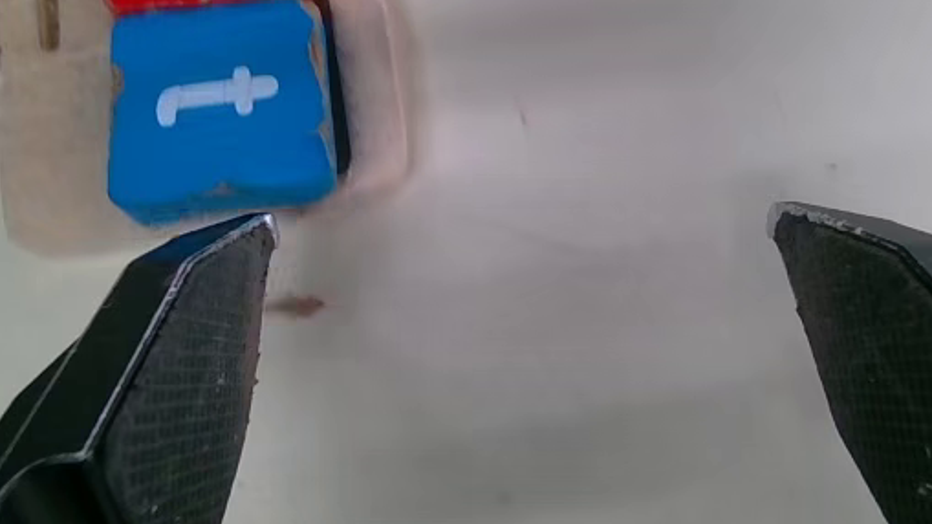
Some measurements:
I'd like to know the width of the blue block.
A. 0.113 m
B. 0.059 m
C. 0.016 m
D. 0.031 m
D. 0.031 m
Tell me the distance from the viewpoint to the blue block.
A. 0.024 m
B. 0.105 m
C. 0.050 m
B. 0.105 m
